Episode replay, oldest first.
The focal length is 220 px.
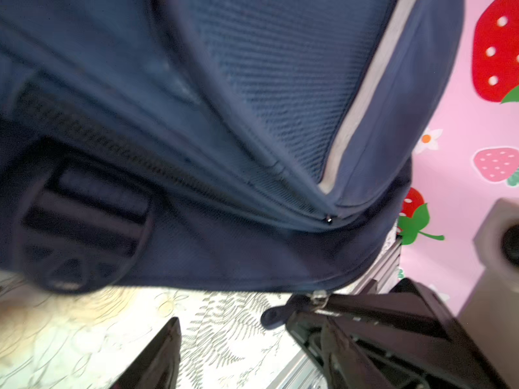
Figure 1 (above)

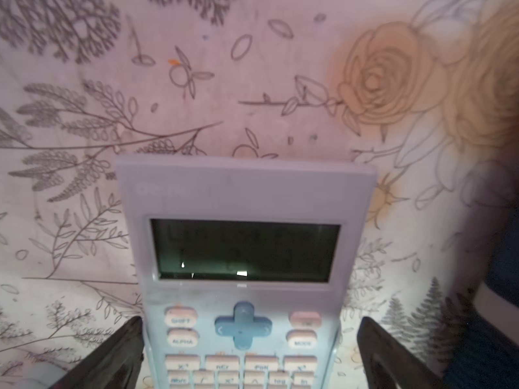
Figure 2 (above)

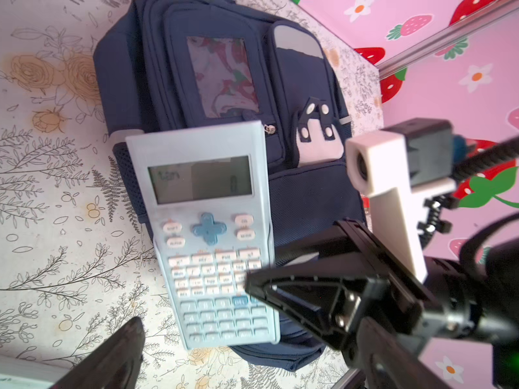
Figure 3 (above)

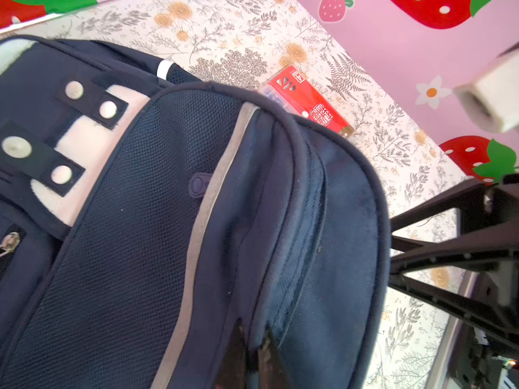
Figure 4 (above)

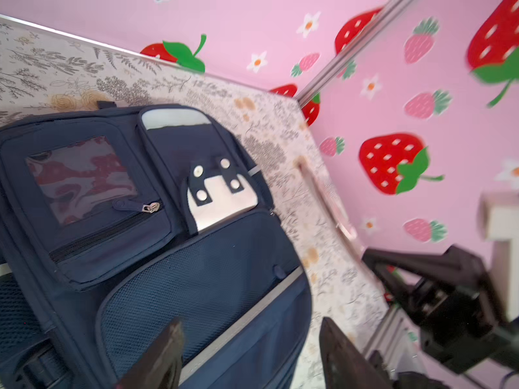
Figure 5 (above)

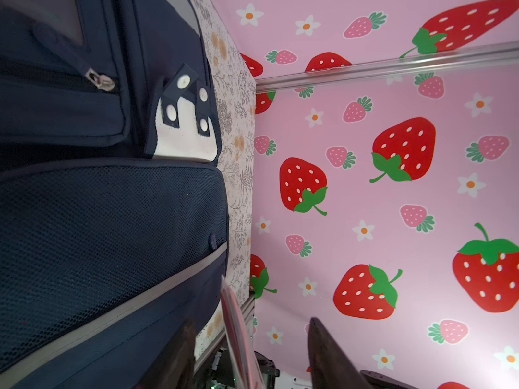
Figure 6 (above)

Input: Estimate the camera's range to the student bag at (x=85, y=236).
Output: 14.5 cm.
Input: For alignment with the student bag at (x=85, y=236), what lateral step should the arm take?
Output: 11.0 cm left.
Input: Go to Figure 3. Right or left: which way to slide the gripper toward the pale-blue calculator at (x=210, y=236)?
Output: Left.
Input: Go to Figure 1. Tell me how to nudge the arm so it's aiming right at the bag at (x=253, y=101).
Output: 0.1 cm right and 8.4 cm up.
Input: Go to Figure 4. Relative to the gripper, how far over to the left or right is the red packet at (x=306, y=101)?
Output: 10.2 cm right.
